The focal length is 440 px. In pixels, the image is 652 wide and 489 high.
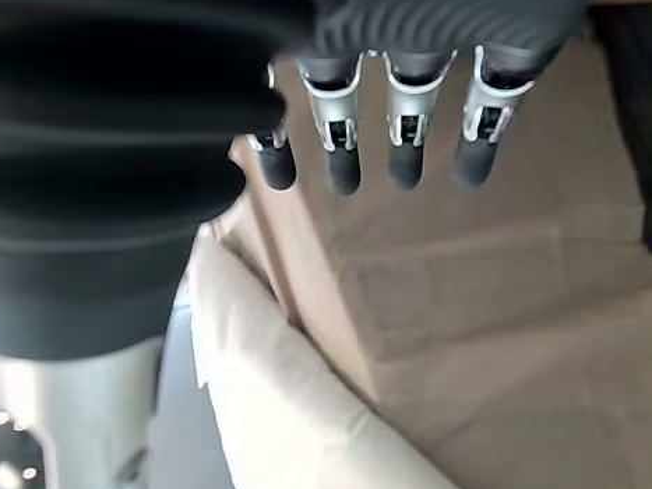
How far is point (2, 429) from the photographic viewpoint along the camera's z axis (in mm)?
71

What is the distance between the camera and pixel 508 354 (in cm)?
40.5

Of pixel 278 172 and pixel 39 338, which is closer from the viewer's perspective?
pixel 39 338

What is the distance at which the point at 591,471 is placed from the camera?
38.3 centimetres

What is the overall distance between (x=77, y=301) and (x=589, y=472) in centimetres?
46.1

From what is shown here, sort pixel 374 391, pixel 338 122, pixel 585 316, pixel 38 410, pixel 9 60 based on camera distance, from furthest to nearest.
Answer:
pixel 585 316
pixel 374 391
pixel 338 122
pixel 38 410
pixel 9 60

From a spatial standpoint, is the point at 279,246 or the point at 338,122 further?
the point at 279,246

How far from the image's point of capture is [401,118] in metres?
0.153

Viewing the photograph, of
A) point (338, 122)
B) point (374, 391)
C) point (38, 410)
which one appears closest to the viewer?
point (38, 410)

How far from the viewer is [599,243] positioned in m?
0.485

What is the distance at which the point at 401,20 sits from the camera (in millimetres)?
72

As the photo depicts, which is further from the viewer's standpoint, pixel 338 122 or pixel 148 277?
pixel 338 122

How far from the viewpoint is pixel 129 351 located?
7.2cm

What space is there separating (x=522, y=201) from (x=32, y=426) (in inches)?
18.89

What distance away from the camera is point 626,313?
44.5 cm

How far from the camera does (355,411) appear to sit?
1.207 feet

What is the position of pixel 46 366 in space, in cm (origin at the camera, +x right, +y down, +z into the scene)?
(-4.2, 1.8, 6.7)

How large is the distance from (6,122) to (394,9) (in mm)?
54

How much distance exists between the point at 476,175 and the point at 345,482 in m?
0.285

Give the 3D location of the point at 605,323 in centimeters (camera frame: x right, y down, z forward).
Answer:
(28.2, 8.0, 43.7)

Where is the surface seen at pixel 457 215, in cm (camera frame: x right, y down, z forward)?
(13.2, -2.9, 44.2)

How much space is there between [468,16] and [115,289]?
2.73 inches
